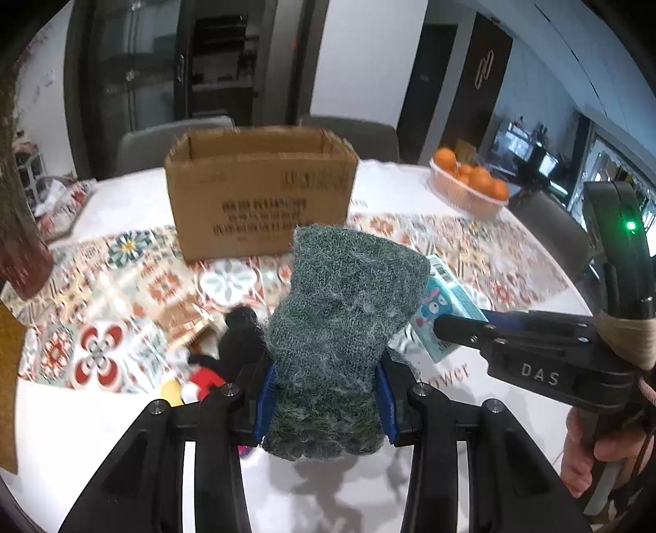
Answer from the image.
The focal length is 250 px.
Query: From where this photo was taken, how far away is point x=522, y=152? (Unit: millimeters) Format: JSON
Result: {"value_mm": 2495}
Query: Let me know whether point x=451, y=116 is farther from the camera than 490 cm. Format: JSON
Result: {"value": false}
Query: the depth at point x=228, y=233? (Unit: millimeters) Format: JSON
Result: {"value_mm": 309}
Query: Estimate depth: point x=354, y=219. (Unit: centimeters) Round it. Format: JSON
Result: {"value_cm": 47}
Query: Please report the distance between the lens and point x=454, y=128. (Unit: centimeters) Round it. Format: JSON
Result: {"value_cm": 223}
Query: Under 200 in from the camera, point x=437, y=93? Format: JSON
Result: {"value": true}
